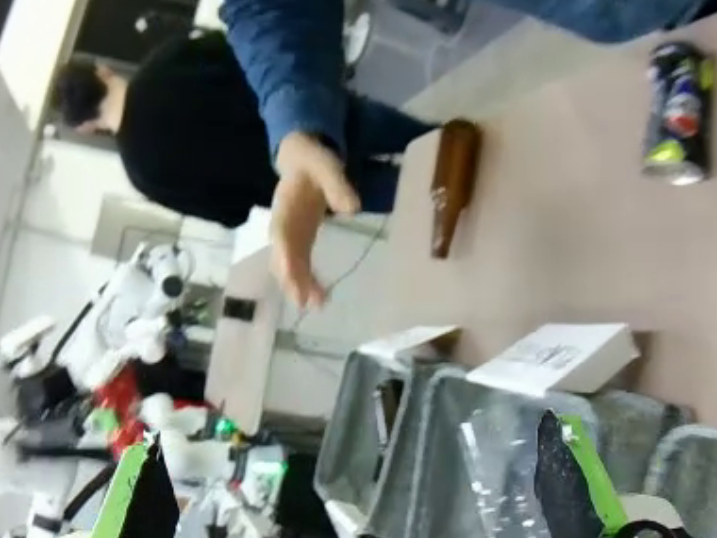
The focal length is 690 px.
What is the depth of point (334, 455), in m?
1.015
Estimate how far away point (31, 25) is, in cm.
493.2
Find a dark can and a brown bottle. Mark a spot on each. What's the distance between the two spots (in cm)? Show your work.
Dark can: at (683, 68), depth: about 48.7 cm
Brown bottle: at (457, 163), depth: about 91.1 cm
Offset across the image: about 11.2 cm
Depth offset = 91.1 - 48.7 = 42.4 cm
Straight-line distance = sqrt(offset across the image^2 + depth offset^2) = sqrt(11.2^2 + 42.4^2) = 43.9 cm
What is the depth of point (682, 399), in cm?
48.3
